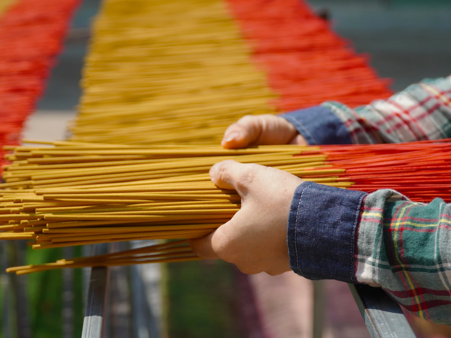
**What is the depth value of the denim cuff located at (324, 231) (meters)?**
0.681 metres

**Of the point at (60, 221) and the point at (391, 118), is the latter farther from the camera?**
Yes

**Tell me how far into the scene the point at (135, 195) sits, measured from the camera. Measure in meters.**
0.751 metres

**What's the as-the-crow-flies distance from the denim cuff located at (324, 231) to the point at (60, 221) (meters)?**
0.228 metres

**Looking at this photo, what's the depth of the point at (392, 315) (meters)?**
0.680 metres

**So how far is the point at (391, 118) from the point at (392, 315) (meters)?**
0.260 metres

